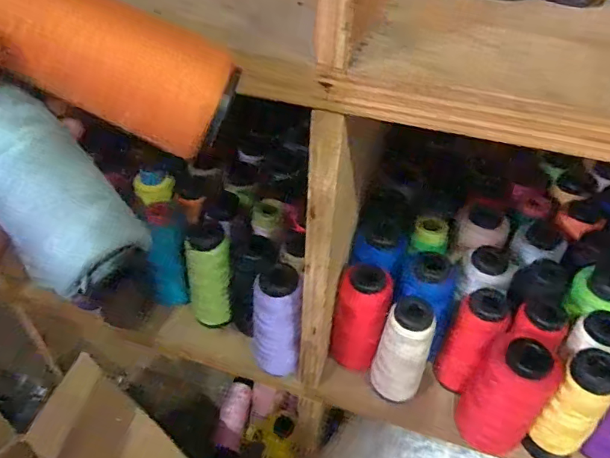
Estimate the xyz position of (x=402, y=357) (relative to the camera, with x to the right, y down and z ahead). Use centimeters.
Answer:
(8.0, 10.5, 39.0)

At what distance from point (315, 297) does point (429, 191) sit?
0.174 m

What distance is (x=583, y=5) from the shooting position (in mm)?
312

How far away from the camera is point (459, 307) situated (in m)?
0.401

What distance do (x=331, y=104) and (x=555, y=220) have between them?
324 mm

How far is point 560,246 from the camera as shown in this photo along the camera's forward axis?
440mm

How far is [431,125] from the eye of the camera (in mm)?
232

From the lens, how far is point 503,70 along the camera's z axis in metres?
0.234

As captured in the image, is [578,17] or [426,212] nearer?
[578,17]

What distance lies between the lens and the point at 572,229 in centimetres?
45.6

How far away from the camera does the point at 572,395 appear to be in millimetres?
354

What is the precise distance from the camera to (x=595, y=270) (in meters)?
0.420

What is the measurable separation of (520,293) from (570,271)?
0.057m

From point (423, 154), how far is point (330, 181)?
0.221 metres

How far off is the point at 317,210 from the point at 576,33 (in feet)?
0.608

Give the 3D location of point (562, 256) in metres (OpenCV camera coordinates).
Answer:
(0.233, 0.025, 0.432)

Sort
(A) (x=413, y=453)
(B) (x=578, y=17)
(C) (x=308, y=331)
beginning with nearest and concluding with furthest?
(B) (x=578, y=17)
(C) (x=308, y=331)
(A) (x=413, y=453)

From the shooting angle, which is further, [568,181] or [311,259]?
[568,181]

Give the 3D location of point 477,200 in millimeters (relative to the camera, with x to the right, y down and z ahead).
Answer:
(169, -28, 464)

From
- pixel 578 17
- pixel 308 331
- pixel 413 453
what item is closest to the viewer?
pixel 578 17

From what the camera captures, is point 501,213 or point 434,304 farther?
point 501,213

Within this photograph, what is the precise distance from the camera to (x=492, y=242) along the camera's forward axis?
0.439 metres

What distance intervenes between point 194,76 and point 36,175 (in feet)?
0.271
